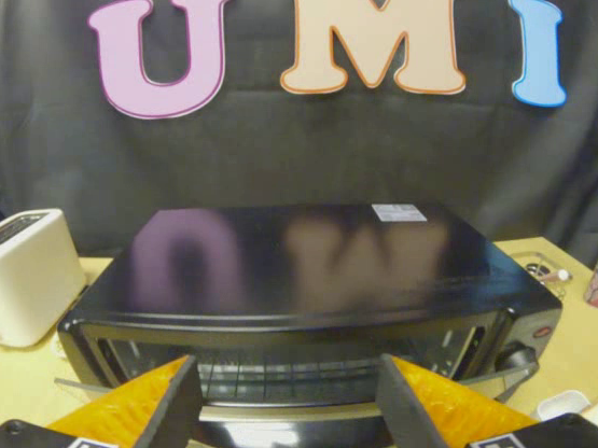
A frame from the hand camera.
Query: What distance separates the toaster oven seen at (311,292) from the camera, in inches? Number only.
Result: 8.8
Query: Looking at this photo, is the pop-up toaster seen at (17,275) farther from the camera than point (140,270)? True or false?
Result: true
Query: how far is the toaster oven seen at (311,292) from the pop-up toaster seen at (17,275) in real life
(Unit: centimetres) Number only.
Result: 37.9
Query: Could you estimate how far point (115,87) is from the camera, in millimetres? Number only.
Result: 563
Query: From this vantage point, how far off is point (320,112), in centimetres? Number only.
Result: 61.0
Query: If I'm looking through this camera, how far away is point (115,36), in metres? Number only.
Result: 0.515
